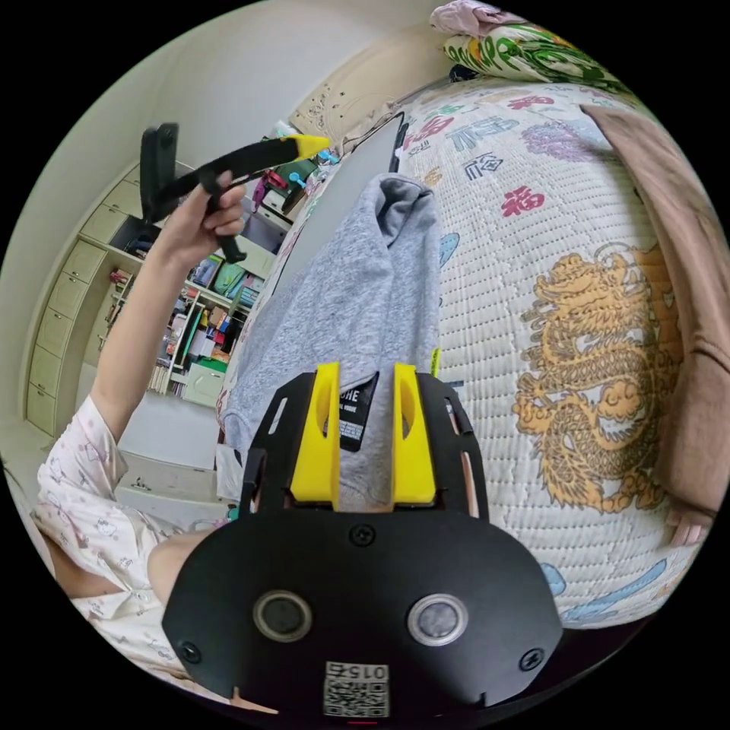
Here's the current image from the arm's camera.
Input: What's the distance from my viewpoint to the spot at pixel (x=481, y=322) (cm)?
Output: 24.0 cm from the camera.
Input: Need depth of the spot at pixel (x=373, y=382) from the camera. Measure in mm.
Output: 316 mm, roughly.
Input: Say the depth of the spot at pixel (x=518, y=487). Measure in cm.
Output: Maybe 15.6 cm.
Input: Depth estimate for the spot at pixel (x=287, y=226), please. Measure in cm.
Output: Its depth is about 321.7 cm.
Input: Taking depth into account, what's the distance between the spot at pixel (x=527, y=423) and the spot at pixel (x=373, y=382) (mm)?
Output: Close to 207 mm.
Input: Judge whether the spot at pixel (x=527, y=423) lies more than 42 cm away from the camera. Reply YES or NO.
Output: NO
